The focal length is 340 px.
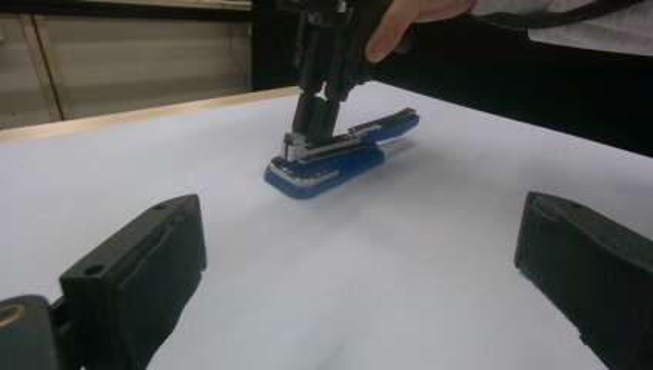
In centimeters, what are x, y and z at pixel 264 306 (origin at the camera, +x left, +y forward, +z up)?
(3.5, 18.9, -6.8)

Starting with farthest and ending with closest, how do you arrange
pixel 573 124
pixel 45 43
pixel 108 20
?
pixel 108 20 → pixel 45 43 → pixel 573 124

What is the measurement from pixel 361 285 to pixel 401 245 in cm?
5.5

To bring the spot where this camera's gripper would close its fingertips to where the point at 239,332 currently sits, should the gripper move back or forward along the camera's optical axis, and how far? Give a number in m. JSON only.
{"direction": "forward", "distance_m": 0.060}

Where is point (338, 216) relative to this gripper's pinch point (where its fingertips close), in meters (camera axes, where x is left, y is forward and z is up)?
(0.000, 0.159, -0.018)

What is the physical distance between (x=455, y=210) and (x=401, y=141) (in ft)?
0.50

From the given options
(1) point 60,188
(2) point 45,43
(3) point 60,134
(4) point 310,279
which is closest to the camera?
(4) point 310,279

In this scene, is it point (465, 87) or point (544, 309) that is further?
point (465, 87)

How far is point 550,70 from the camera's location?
2.457 ft

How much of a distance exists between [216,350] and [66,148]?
0.27m

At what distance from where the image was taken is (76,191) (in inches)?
10.24

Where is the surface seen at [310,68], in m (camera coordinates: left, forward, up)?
(0.014, 0.288, 0.100)

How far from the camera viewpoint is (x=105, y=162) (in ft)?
0.99

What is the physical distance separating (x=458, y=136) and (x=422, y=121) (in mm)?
63

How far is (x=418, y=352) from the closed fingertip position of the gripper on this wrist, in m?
0.11

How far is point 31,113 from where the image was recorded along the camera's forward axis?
4.273 ft

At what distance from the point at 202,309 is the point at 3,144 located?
28.4cm

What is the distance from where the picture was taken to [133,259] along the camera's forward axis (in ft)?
0.20

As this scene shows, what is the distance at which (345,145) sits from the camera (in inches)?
13.21

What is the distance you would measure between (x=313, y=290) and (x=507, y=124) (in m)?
0.50

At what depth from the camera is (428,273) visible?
227 millimetres

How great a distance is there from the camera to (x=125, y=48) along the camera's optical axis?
4.660ft

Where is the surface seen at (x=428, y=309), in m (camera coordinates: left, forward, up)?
(-0.062, 0.201, -0.074)

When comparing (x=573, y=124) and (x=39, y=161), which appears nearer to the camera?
(x=39, y=161)

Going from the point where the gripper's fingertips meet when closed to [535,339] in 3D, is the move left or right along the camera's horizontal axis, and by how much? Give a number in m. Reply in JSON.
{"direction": "right", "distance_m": 0.109}

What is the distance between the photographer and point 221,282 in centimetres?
20.0

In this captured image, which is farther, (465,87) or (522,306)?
(465,87)
